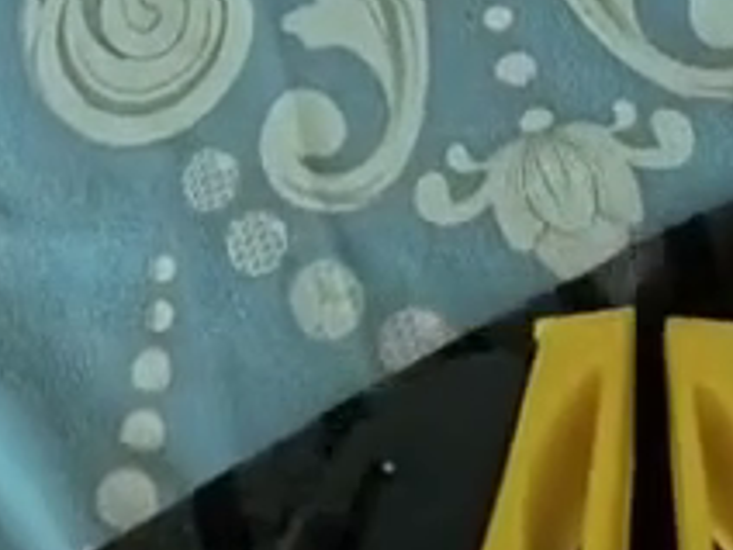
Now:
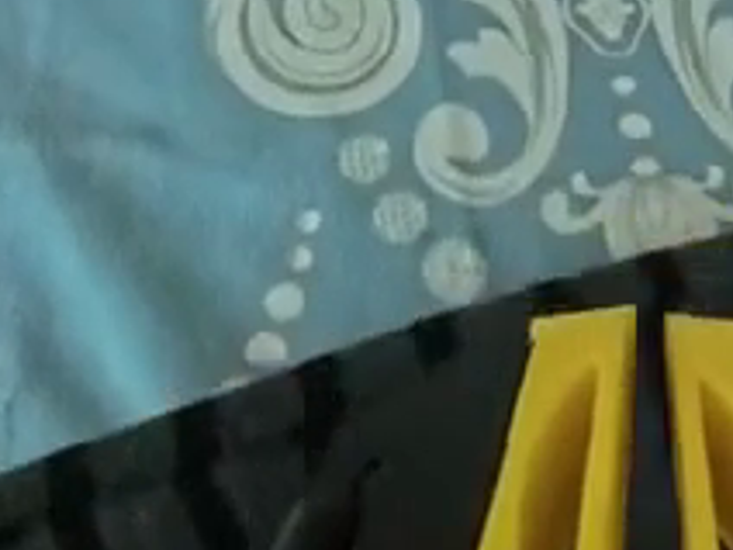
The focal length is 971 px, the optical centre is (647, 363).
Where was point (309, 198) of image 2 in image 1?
[159, 242]
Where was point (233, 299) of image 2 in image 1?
[98, 377]
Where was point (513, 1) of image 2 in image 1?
out of view
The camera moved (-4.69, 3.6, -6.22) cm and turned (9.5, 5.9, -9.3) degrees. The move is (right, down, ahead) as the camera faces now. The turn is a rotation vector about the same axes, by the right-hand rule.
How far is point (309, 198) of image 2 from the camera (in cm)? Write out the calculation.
Same point in image 1: (159, 242)
Lens distortion: too large to triangulate
Estimated depth ≈ 29.8 cm
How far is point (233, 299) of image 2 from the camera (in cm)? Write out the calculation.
Same point in image 1: (98, 377)
Lens distortion: too large to triangulate
Estimated depth ≈ 28.6 cm
